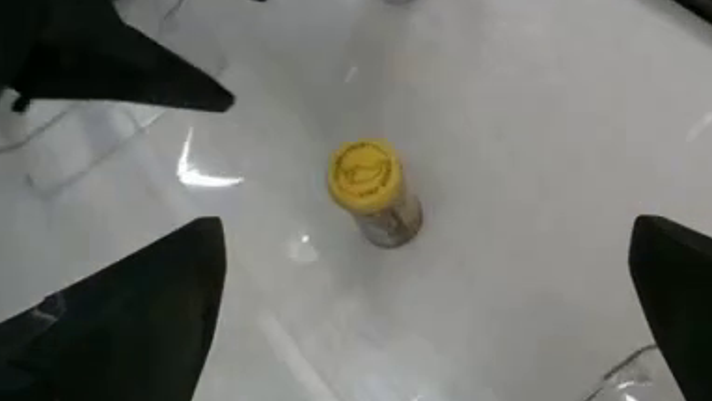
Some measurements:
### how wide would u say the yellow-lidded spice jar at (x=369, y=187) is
about 4.3 centimeters

